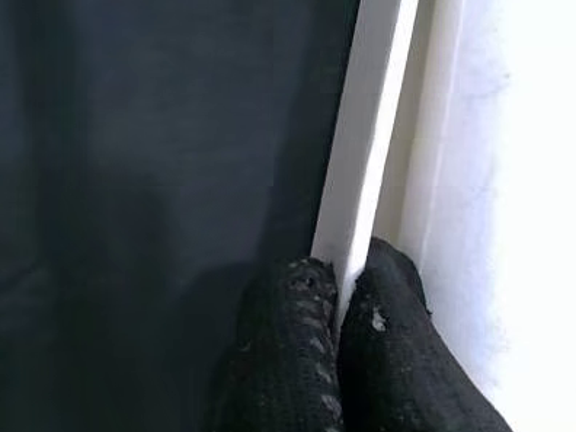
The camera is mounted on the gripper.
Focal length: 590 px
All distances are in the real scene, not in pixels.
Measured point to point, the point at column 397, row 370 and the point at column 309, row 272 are 27 millimeters apart.
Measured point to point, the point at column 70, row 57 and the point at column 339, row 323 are 67 millimeters apart.
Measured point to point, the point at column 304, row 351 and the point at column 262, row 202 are 46 millimeters apart.
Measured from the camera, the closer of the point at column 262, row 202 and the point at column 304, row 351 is the point at column 304, row 351.
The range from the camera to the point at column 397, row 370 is 65 millimeters.
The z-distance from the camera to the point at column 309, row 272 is 89 millimeters.
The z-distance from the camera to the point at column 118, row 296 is 103 millimeters.
